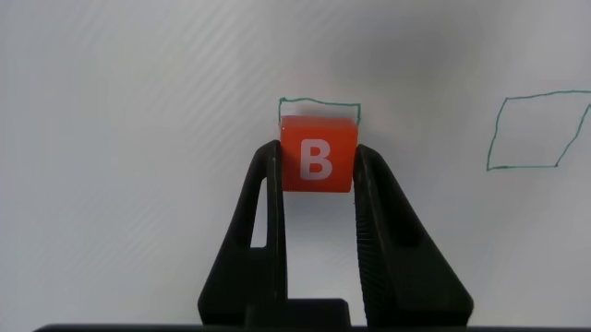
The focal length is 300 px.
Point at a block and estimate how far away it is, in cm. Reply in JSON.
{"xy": [319, 138], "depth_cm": 12.6}
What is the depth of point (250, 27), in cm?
13.2
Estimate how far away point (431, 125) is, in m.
0.15
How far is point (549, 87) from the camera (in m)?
0.14
